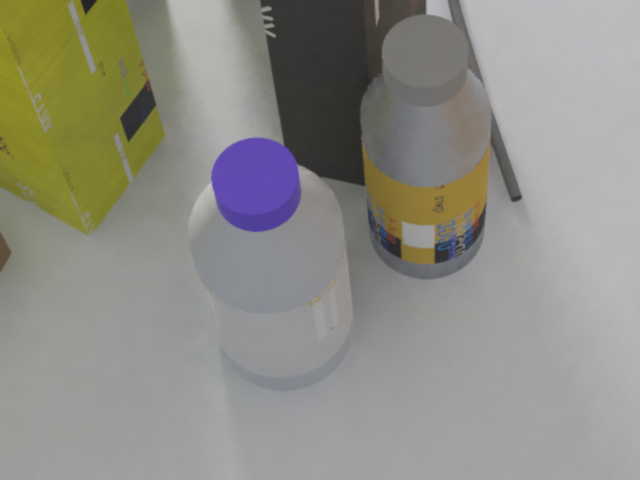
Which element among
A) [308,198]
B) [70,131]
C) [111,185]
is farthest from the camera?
[111,185]

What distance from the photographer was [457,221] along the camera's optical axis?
653 millimetres

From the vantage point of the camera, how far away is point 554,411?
0.666 metres

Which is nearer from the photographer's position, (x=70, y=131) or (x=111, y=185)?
(x=70, y=131)

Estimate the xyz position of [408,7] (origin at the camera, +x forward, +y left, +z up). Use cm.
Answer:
(69.3, -3.7, 9.6)

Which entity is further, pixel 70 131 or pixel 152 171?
pixel 152 171

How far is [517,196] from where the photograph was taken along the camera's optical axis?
0.708 metres

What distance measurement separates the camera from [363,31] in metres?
0.605

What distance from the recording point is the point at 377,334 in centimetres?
68.5

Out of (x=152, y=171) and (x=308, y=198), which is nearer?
(x=308, y=198)

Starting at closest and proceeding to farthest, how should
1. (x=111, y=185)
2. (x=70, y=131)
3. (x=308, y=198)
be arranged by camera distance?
(x=308, y=198) → (x=70, y=131) → (x=111, y=185)

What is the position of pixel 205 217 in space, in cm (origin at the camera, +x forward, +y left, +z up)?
(59.5, 4.1, 0.8)

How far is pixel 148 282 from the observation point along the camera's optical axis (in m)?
0.702

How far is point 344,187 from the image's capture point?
2.348 ft

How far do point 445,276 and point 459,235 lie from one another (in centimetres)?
3.4

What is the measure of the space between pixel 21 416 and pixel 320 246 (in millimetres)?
163

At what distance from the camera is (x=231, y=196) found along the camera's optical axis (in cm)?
56.8

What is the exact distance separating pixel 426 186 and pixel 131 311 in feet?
0.488

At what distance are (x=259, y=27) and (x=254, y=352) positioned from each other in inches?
7.00

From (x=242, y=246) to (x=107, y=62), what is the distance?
111 millimetres

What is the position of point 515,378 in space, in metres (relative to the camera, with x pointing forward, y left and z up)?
(0.673, -0.079, -0.056)

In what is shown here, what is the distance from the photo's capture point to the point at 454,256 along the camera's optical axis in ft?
2.231

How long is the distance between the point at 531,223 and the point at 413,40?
14.6cm
